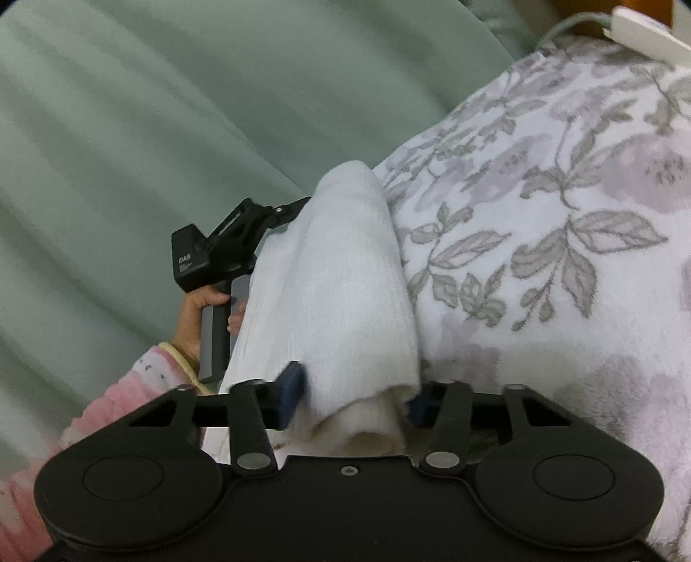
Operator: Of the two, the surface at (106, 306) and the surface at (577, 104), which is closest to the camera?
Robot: The surface at (577, 104).
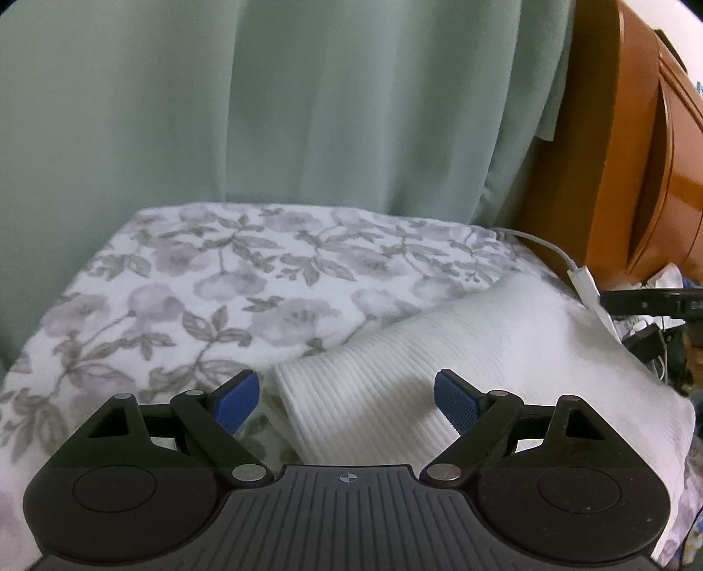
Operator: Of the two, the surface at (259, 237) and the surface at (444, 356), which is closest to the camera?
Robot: The surface at (444, 356).
